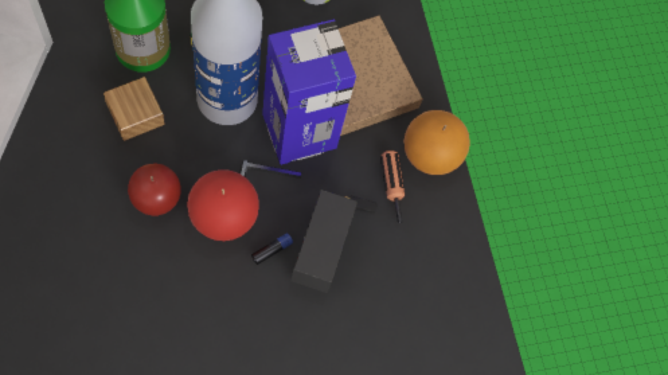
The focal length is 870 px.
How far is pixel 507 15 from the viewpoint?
2.330 meters

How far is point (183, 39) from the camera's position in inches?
43.92

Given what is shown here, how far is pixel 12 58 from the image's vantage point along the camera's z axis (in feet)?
3.484

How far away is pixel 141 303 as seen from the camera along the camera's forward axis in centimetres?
98.3

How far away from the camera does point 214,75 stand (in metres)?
0.966

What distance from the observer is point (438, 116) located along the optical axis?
1036mm

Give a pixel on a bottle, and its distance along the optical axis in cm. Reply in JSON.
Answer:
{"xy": [226, 39], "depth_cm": 89.9}

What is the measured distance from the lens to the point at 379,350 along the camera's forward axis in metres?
0.994

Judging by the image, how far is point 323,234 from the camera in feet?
3.240
